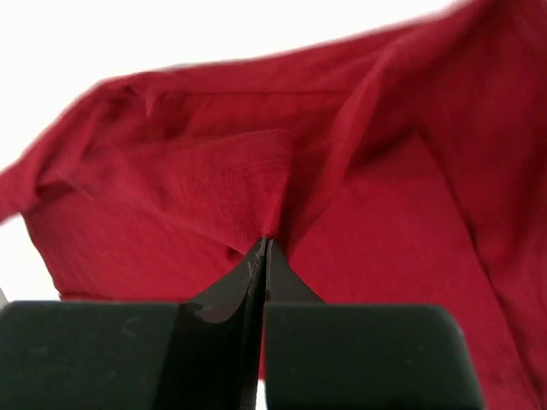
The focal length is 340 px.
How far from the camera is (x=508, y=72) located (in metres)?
0.178

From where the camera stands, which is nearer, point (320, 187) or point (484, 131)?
point (484, 131)

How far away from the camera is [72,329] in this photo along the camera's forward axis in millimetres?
33

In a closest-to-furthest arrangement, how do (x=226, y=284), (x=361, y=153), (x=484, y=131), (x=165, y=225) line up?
(x=226, y=284) → (x=484, y=131) → (x=361, y=153) → (x=165, y=225)

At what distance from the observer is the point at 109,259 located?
42.6 centimetres

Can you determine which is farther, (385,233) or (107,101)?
(107,101)

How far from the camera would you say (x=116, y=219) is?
1.282 ft

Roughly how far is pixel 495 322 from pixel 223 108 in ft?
0.821

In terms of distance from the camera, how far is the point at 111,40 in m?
0.297

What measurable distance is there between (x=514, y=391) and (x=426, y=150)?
182 mm

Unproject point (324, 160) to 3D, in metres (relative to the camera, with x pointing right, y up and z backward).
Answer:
(0.029, 0.029, -0.229)

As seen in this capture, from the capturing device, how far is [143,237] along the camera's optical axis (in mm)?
380

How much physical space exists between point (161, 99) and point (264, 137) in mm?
116

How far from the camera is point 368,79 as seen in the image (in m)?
0.201

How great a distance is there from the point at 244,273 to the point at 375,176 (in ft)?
0.502

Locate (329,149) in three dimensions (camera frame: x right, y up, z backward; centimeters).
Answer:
(3.3, 3.6, -22.8)

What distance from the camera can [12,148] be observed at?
0.439 metres
